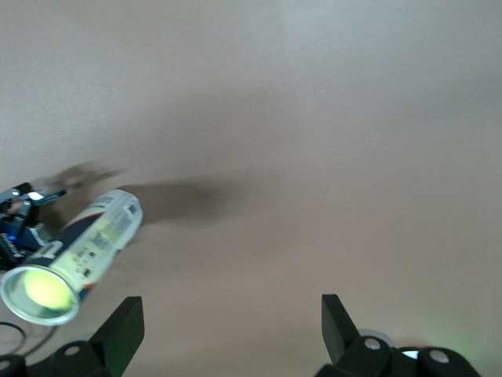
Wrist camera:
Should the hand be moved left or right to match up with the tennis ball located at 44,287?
left
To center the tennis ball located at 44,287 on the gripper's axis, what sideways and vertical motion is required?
0.203 m to the left / 0.057 m down
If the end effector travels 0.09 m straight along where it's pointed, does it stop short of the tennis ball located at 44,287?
yes
